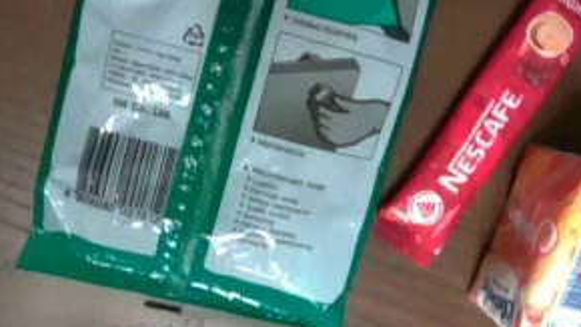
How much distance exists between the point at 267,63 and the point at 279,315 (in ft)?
0.341

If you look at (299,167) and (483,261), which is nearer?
(299,167)

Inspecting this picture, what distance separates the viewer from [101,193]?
25.3cm

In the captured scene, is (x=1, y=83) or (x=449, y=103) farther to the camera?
(x=449, y=103)

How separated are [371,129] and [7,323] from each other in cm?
17.6

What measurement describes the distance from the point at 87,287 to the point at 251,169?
0.091 m

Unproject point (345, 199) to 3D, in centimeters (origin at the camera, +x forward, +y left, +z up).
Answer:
(26.1, -2.2, -1.5)

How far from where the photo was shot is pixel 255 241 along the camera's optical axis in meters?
0.260

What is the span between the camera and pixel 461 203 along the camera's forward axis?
0.902 ft

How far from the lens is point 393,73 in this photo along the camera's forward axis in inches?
10.03

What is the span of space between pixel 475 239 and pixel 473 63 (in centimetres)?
7.6

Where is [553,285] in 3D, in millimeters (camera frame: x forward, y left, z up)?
(241, -96, -45)

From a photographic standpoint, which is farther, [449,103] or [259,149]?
[449,103]

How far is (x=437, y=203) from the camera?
0.274 meters

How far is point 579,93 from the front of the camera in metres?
0.282

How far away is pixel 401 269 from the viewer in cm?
28.8

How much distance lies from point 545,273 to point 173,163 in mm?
145

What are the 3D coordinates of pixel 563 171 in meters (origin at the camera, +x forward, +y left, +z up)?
(0.250, -0.102, -0.003)

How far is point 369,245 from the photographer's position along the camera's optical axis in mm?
285

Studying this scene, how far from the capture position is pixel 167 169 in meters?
0.253

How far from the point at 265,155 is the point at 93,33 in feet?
0.263
